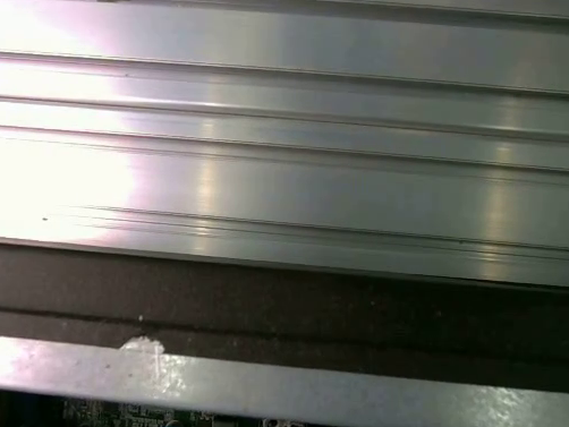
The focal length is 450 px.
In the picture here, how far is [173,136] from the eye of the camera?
0.24 metres

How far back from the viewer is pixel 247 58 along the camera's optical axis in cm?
23.5

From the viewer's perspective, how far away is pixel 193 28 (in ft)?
0.78

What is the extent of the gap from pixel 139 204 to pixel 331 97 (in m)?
0.11

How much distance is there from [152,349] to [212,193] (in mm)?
184

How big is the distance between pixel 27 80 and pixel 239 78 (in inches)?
4.45

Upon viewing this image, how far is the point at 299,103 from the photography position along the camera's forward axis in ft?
0.76

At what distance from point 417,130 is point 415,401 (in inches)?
7.51

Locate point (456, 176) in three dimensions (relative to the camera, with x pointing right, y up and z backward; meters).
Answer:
(0.086, 0.019, -0.225)

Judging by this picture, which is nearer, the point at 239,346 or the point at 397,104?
the point at 239,346

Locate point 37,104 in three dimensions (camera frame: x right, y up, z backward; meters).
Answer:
(-0.131, 0.057, -0.242)

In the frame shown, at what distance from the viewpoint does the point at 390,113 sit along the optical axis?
0.23m

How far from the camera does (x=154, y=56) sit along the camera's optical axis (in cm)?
23.8

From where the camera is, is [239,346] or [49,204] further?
[49,204]

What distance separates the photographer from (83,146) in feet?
0.79

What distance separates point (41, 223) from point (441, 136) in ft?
0.70

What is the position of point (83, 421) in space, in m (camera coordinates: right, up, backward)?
(-0.092, -0.096, -0.201)

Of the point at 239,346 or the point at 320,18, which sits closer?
the point at 239,346

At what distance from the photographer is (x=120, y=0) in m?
0.24

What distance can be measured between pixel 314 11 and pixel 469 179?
0.12 meters

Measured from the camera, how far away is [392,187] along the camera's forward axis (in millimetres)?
229
